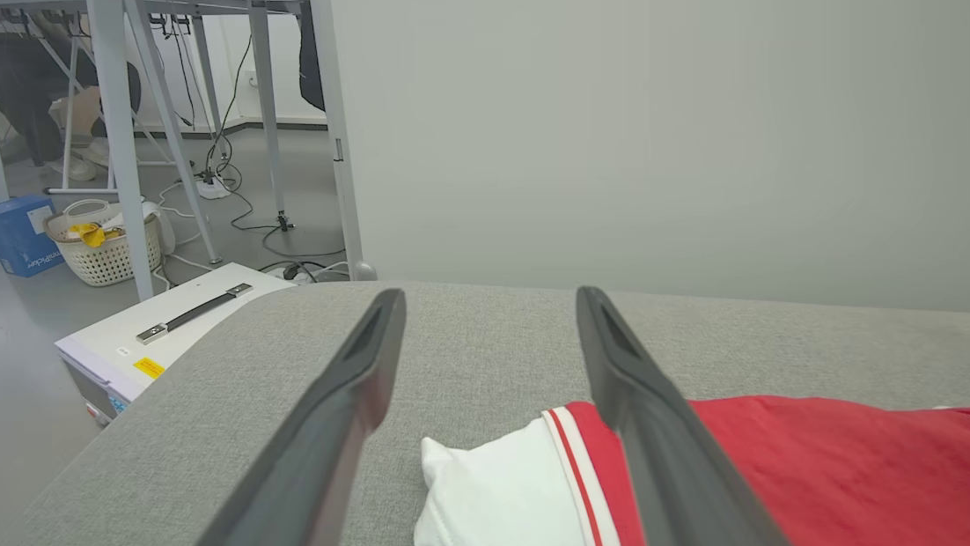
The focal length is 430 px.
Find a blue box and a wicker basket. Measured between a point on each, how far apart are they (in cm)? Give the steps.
Blue box: pixel (17, 235), depth ≈ 103.8 cm
Wicker basket: pixel (100, 252), depth ≈ 99.2 cm
Offset across the image ≈ 27.8 cm
Depth offset = 103.8 − 99.2 = 4.6 cm
Distance = √(offset across the image² + depth offset²) = √(27.8² + 4.6²) = 28.2 cm
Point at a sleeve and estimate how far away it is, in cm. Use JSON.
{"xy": [502, 516], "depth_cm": 20.0}
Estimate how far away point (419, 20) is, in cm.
51.4
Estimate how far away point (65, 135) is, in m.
1.62
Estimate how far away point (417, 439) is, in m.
0.26
